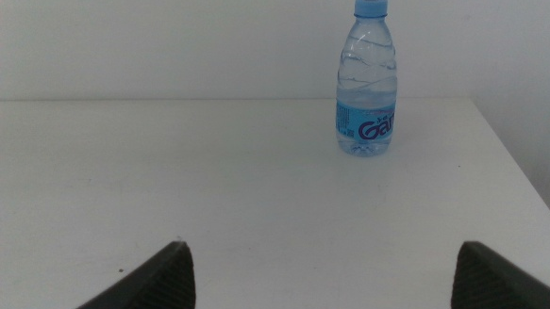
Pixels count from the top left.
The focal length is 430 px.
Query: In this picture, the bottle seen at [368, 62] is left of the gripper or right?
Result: Right
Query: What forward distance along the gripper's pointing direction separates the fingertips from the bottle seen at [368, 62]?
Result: 341 mm
